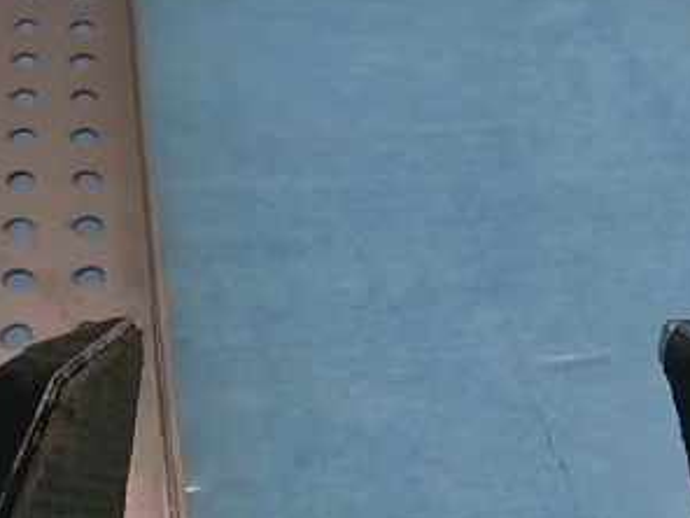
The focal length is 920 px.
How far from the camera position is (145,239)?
0.202 meters

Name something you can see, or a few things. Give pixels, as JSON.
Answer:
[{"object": "blue table cover", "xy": [500, 176]}]

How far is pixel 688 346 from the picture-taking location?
101 millimetres

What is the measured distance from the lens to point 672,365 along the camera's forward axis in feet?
0.347

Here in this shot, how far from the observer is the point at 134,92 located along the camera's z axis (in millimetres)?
233

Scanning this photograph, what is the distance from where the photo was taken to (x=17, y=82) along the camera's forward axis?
230 millimetres

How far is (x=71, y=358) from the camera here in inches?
3.33

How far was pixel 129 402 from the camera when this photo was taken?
0.100 meters

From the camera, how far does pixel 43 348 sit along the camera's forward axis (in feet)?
0.291
